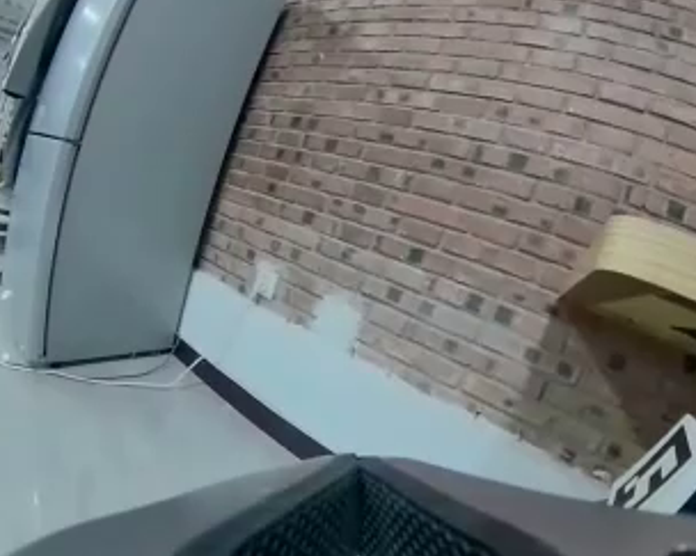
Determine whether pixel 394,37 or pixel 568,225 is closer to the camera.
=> pixel 568,225
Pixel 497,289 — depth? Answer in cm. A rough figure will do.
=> 78 cm
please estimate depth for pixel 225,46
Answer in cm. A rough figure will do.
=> 100 cm
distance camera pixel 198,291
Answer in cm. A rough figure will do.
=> 126 cm
